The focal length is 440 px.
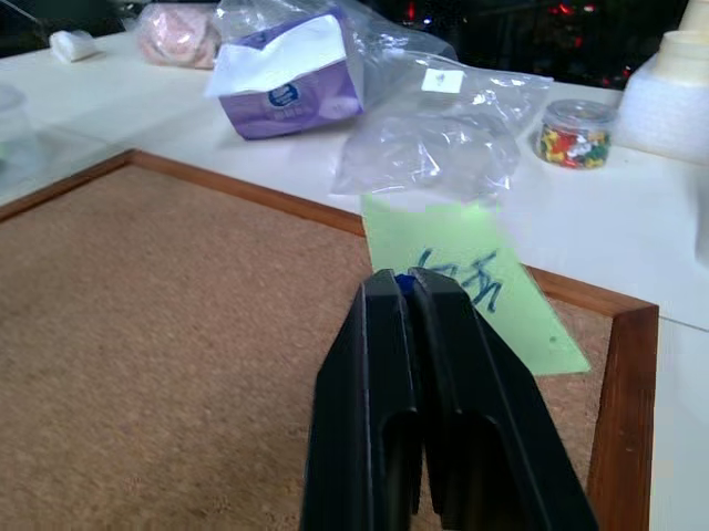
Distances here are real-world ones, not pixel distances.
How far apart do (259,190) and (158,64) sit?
0.430 m

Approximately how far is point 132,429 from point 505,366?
6.17 inches

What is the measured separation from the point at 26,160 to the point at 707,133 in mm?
567

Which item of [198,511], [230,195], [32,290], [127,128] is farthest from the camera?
[127,128]

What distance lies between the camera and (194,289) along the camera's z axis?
0.233 metres

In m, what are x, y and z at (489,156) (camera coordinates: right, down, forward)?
(0.108, -0.084, 0.337)

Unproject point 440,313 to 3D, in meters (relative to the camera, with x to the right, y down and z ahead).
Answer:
(0.015, 0.008, 0.074)

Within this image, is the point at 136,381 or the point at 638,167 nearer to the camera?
the point at 136,381

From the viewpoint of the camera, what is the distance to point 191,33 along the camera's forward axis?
575 mm

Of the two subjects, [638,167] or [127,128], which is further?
[127,128]

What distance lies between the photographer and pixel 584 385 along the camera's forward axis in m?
0.183

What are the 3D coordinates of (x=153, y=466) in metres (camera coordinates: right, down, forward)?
(-0.071, 0.073, 0.157)

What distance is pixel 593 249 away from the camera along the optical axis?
10.48 inches

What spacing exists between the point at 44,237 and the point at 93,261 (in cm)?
4.9

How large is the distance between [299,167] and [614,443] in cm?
28.6

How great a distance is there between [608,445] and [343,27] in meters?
0.365

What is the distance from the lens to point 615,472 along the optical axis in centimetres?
15.0

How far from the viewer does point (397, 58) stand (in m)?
0.462

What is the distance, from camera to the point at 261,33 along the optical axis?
0.397 meters

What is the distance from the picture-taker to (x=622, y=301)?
21.9 cm

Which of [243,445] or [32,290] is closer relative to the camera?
[243,445]

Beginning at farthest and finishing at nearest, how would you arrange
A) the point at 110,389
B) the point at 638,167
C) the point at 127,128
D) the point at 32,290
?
the point at 127,128, the point at 638,167, the point at 32,290, the point at 110,389

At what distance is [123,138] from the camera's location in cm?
41.2
